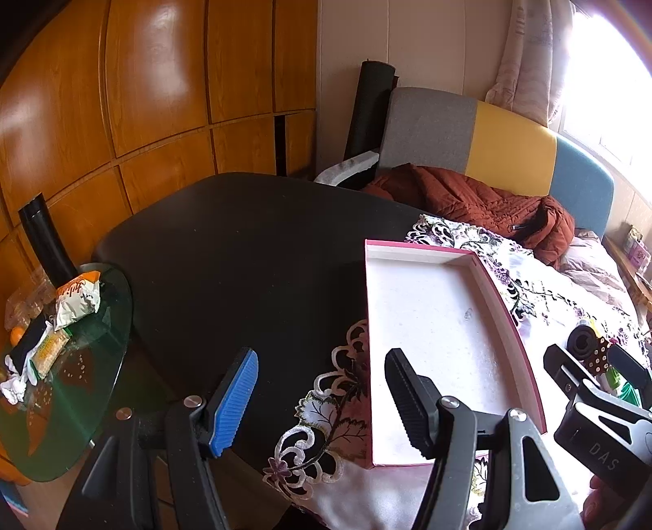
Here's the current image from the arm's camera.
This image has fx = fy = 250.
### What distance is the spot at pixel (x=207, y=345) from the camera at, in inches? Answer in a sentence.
The camera sees the spot at pixel (x=207, y=345) at a depth of 10.3 in.

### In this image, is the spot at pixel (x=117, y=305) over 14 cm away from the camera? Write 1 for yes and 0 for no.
1

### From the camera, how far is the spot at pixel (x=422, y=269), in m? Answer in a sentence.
From the lens, the spot at pixel (x=422, y=269) is about 0.356 m away.

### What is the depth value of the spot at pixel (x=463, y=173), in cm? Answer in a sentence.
The spot at pixel (x=463, y=173) appears at a camera distance of 80.7 cm.

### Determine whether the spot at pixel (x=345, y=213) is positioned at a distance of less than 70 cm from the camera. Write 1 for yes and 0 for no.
1

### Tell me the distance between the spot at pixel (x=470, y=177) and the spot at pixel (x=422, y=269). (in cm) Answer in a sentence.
The distance from the spot at pixel (x=470, y=177) to the spot at pixel (x=422, y=269) is 68.2 cm.

